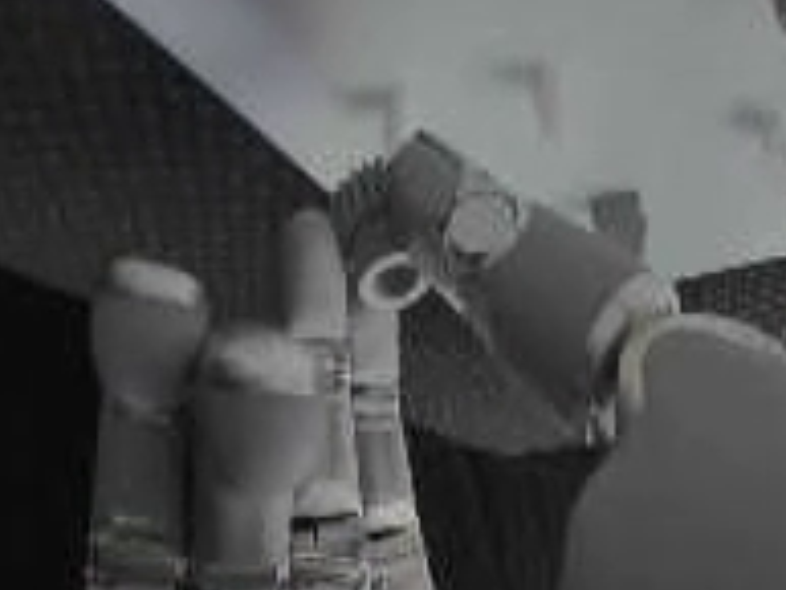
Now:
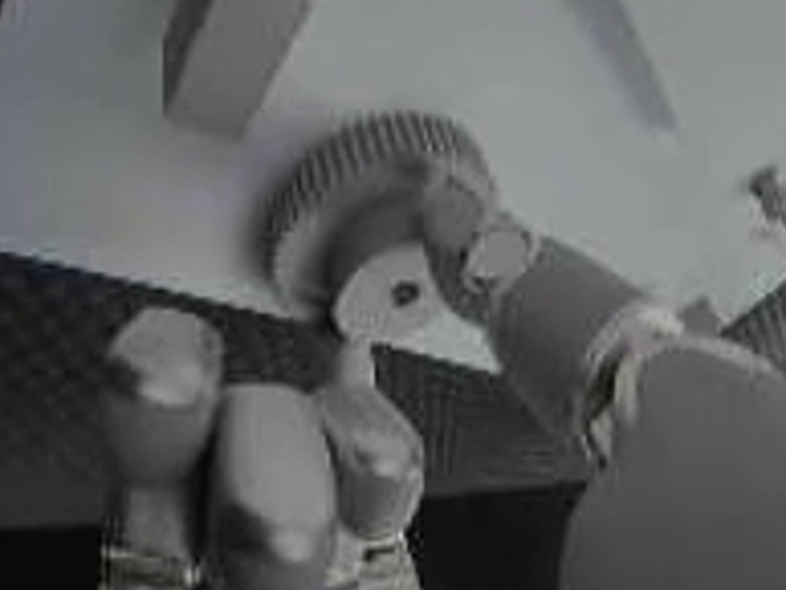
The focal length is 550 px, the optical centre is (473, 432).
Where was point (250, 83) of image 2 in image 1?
moved
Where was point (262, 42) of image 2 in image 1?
moved
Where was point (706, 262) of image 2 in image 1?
[651, 109]
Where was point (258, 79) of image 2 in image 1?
moved
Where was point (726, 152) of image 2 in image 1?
out of view
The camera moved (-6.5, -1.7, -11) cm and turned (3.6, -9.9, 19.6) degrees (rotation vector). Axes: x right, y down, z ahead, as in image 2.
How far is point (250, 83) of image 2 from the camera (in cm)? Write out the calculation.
In image 1: it moved, so can't triangulate
Depth by eye ≈ 6.5 cm
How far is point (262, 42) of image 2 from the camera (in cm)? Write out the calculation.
In image 1: it moved, so can't triangulate
Depth by eye ≈ 6.1 cm
